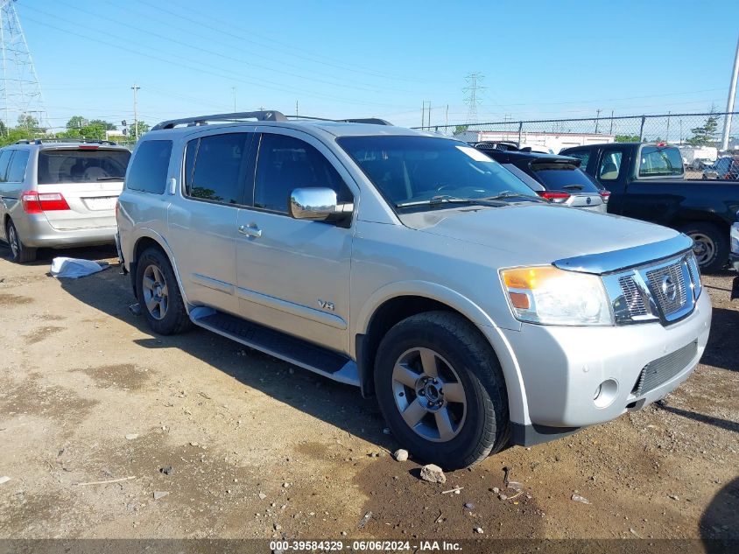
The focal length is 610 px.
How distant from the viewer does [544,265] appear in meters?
2.88

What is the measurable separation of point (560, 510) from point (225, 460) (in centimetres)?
185

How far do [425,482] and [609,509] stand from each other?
92 cm

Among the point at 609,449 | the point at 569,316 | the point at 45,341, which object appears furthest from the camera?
the point at 45,341

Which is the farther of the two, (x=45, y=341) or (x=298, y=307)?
(x=45, y=341)

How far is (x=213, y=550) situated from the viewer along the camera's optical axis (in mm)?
2739

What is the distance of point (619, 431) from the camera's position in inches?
149

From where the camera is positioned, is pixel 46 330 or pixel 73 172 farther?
pixel 73 172

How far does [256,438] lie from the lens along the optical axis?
3.76 metres

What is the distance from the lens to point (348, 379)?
3.70 meters

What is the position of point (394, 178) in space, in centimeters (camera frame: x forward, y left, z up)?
(386, -16, 63)

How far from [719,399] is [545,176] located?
4351 mm

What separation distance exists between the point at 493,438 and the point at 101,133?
150 feet

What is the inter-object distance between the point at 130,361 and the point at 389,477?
9.30 feet

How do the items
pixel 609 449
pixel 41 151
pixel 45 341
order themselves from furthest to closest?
pixel 41 151, pixel 45 341, pixel 609 449

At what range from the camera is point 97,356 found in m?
5.24

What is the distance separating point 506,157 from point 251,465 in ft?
20.7

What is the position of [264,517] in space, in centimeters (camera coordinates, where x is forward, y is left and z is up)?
(296, 51, -118)

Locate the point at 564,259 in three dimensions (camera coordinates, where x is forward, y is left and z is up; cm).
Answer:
(291, -94, 8)

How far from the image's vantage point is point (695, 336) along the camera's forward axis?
3.29 m

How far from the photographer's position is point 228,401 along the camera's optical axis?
4305 millimetres

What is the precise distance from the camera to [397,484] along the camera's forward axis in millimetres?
3215

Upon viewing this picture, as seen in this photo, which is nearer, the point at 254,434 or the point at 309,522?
the point at 309,522
